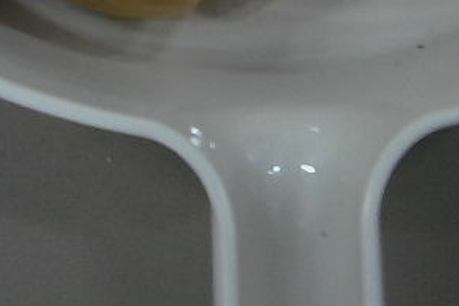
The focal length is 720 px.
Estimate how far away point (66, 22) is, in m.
0.188
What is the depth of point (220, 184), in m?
0.143
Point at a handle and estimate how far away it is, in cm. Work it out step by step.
Position in the image: (294, 185)
Opposite edges: (215, 272), (380, 272)
Size in the image = 380 - 215 = 165 px
Actual size ≈ 3.2 cm
Depth = focal length * actual size / size in the image = 720 * 3.2 / 165 = 14.0 cm
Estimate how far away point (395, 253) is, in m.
0.201
